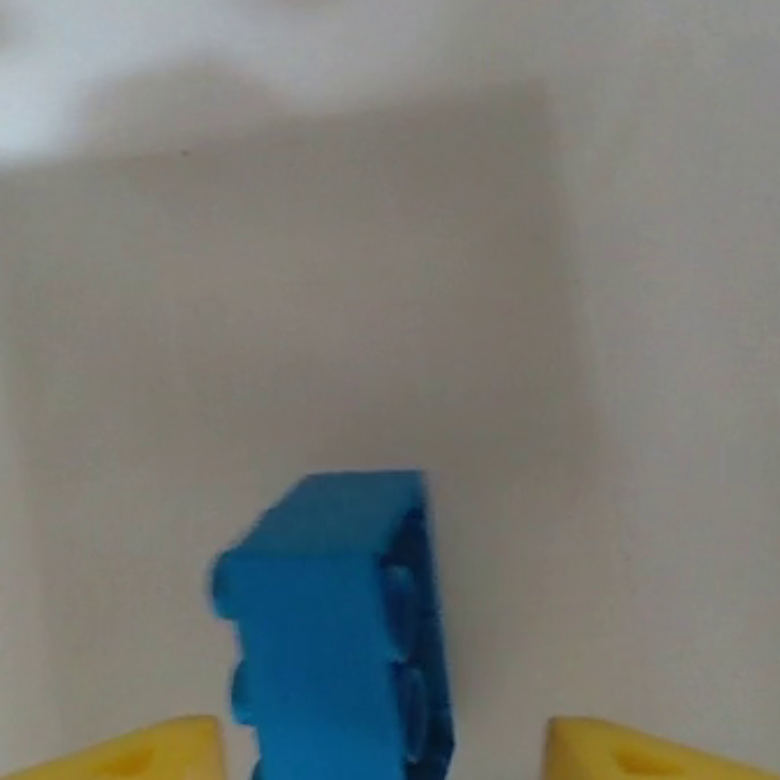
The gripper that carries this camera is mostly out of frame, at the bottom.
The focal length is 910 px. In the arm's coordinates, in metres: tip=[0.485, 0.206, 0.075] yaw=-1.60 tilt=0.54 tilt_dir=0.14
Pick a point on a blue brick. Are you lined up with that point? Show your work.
Blue brick: at (332, 665)
Going straight down, the gripper lands at: (399, 717)
Error right in the image ≈ -0.009 m
Error up in the image ≈ 0.007 m
Image right, in the arm's axes = (cos(yaw), sin(yaw)) = (cos(-1.60), sin(-1.60)) = (-0.029, -1.000)
Image up, in the arm's axes = (-sin(yaw), cos(yaw)) = (1.000, -0.029)
Move = error right × image right + error up × image up = -0.009 × (-0.029, -1.000) + 0.007 × (1.000, -0.029) = (0.007, 0.009) m
Target = tip + move = (0.485, 0.206) + (0.007, 0.009) = (0.492, 0.215) m
Distance to move = √(0.007² + 0.009²) = 0.011 m
Lined up (within 0.02 m)? 0.011 < 0.02, so yes
